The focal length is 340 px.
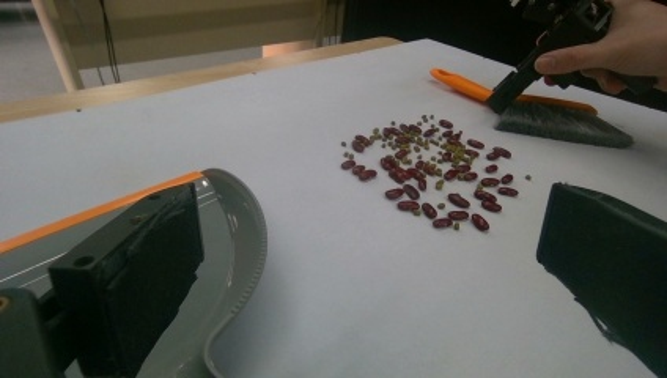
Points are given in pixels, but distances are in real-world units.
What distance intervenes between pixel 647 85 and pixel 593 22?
0.285 ft

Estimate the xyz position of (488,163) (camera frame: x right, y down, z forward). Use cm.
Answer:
(14.6, -2.5, 32.2)

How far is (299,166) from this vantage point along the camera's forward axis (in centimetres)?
29.0

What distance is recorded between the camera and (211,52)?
1.540m

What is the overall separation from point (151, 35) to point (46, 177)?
1.347m

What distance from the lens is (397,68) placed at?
0.515 m

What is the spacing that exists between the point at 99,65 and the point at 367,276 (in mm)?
1504

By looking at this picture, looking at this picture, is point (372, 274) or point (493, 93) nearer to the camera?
point (372, 274)

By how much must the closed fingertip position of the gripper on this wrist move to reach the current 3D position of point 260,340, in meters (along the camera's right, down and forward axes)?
(-0.046, 0.074, 0.058)

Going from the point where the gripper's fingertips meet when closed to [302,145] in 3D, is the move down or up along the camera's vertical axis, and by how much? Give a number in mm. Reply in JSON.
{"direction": "up", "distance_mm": 42}

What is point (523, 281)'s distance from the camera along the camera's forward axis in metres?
0.214

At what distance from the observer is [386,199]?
266mm

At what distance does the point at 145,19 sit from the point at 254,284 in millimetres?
1506

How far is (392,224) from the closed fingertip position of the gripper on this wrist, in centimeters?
13.8

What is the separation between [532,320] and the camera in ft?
0.630

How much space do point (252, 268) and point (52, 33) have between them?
4.947 feet

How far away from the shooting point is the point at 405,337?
177 mm

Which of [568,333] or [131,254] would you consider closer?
[131,254]

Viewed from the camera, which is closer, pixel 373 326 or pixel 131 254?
pixel 131 254

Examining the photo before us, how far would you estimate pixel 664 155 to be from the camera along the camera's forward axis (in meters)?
0.369

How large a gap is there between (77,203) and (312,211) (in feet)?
0.521

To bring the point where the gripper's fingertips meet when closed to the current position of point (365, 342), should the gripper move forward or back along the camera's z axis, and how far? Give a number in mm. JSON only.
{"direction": "forward", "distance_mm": 62}

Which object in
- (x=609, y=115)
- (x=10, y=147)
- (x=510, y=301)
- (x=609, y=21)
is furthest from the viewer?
(x=609, y=115)

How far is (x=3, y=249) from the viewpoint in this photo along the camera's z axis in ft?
0.621

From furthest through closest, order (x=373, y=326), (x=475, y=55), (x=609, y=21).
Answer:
(x=475, y=55)
(x=609, y=21)
(x=373, y=326)

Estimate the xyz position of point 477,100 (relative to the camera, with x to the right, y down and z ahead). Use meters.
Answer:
(0.187, -0.116, 0.442)

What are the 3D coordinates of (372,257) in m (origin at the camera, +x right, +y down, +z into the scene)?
(0.025, 0.044, 0.218)
